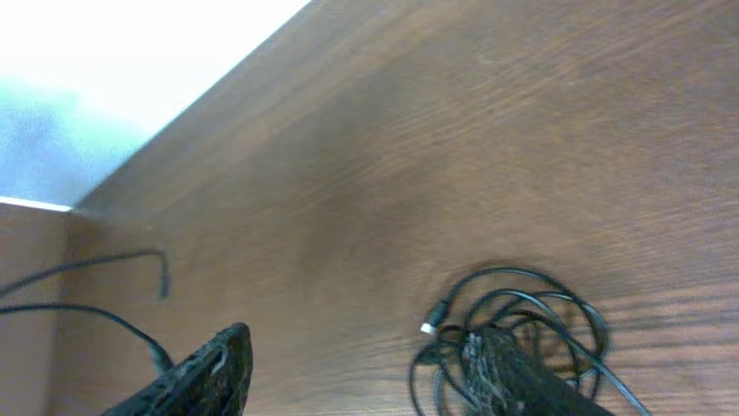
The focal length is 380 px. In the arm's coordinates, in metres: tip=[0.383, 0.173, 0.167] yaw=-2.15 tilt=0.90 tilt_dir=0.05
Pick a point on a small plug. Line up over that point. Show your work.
Small plug: pixel (437, 313)
Spot straight below the gripper: (536, 323)
Gap right in the picture ≈ -0.065 m
Gap up in the picture ≈ 0.005 m
Picture right, in the arm's axes = (cos(yaw), sin(yaw)) = (cos(-2.15), sin(-2.15)) = (-0.547, -0.837)
Picture up, in the arm's axes = (-sin(yaw), cos(yaw)) = (0.837, -0.547)
Move = gap right × picture right + gap up × picture up = -0.065 × (-0.547, -0.837) + 0.005 × (0.837, -0.547) = (0.040, 0.052) m
Goal = tip + move = (0.383, 0.173) + (0.040, 0.052) = (0.423, 0.225) m
Length of the move = √(0.040² + 0.052²) = 0.066 m
Lined up to begin with (within 0.02 m)? 0.066 ≥ 0.02, so no
